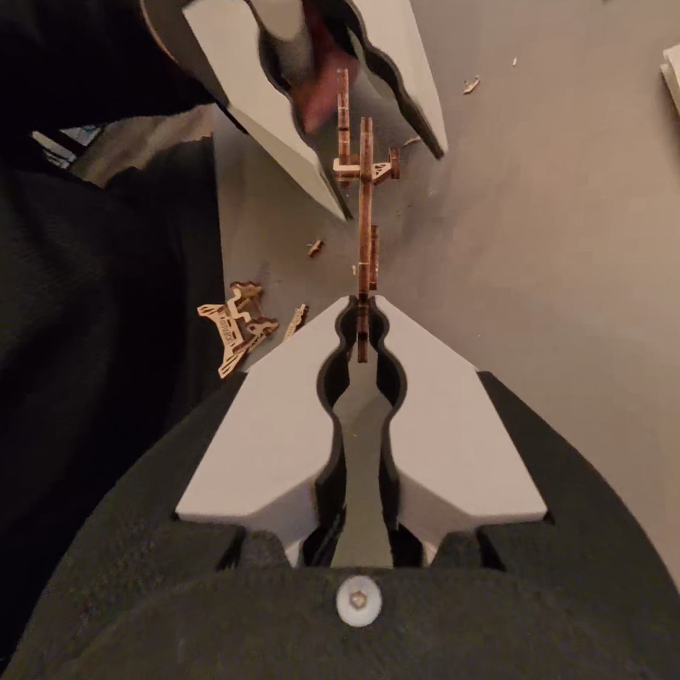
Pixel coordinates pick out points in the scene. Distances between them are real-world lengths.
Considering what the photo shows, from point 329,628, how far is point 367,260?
11.9 centimetres

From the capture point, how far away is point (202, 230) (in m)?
0.328

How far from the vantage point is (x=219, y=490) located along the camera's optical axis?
69 millimetres

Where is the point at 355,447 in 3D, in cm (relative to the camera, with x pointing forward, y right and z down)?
(17.8, 0.9, 5.0)

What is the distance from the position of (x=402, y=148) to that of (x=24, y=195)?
23.1 cm

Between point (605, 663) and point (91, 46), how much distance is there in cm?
38.6

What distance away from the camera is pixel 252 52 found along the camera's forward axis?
0.154 metres

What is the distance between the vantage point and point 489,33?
203 millimetres

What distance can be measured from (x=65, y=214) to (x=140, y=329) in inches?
3.35

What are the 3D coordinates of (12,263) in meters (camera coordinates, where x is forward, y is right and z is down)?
(0.218, -0.174, -0.041)

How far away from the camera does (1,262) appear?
0.215 meters

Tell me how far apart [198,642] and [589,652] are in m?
0.046

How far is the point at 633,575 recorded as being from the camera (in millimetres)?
54

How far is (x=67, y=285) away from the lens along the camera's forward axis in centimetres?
23.5

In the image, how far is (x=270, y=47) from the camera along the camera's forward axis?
0.550 ft

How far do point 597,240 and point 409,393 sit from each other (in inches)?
4.44

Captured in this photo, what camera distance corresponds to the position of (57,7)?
26.3 centimetres

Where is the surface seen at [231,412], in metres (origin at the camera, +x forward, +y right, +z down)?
(0.085, -0.023, 0.016)
